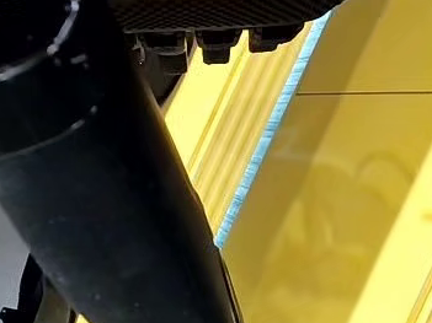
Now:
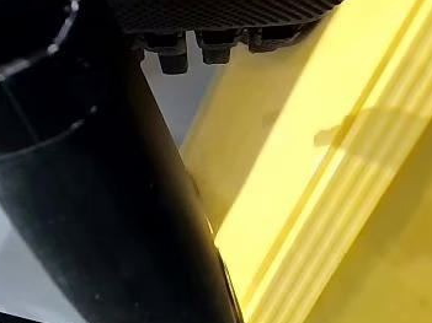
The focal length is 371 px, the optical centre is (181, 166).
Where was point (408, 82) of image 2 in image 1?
[214, 155]
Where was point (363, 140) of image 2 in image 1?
hidden
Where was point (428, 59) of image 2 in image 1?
[228, 137]
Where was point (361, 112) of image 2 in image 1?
hidden
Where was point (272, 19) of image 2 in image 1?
on the gripper
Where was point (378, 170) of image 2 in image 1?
hidden
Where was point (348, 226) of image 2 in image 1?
hidden
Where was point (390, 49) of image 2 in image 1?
[200, 129]
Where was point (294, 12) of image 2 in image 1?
on the gripper
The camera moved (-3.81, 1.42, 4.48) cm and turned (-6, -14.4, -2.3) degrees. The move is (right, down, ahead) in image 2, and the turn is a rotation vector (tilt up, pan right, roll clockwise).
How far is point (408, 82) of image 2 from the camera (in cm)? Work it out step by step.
Match in image 1: (214, 155)
Lens distortion: small
Corrected for the turn = (214, 155) rotated by (6, 14.4, 2.3) degrees = (314, 117)
Parallax in x = 314 − 408 = -94 px
Pixels from centre = 314 − 181 = 133 px
Depth = (focal length × move right − pixels from centre × move ahead) / parallax = (371 × (-3.81) − 133 × 4.48) / (-94) = (-1413.51 − 595.84) / (-94) = -2009.35 / (-94) = 21.4 cm
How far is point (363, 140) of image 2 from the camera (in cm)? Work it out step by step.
Match in image 1: hidden, so can't triangulate
Depth by eye ≈ 22.4 cm
